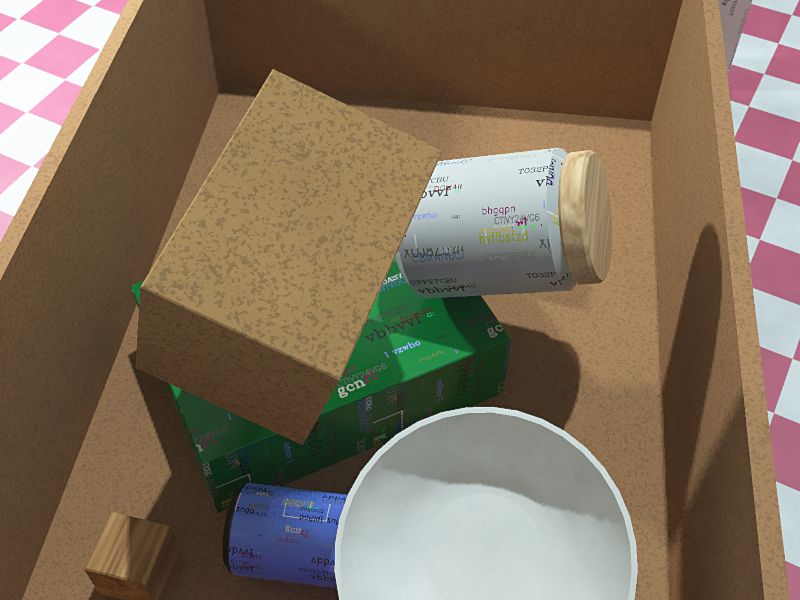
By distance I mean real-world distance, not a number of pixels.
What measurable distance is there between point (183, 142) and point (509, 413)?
0.403 m

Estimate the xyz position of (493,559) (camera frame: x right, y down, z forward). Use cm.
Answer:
(5.1, 14.1, 52.7)

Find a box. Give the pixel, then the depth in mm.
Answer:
(281, 257), 444 mm

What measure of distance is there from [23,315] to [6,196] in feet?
0.938

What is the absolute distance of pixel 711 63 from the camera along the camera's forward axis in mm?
617

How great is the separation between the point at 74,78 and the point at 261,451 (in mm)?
470

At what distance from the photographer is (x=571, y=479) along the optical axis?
0.514 meters

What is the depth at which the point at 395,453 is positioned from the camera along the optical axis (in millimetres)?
511

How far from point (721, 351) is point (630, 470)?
0.462ft

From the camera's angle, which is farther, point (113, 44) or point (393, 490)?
point (113, 44)

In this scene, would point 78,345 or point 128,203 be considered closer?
point 78,345

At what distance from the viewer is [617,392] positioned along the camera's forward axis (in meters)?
0.660

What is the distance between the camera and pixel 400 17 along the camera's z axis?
0.785m

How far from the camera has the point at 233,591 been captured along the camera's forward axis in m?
0.573

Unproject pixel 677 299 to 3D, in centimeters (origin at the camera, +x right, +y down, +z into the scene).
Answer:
(18.4, 0.0, 64.1)

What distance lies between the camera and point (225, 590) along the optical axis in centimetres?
57.4

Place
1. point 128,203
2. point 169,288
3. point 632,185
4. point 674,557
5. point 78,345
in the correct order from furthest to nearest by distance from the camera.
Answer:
1. point 632,185
2. point 128,203
3. point 78,345
4. point 674,557
5. point 169,288

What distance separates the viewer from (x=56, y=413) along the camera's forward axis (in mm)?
592
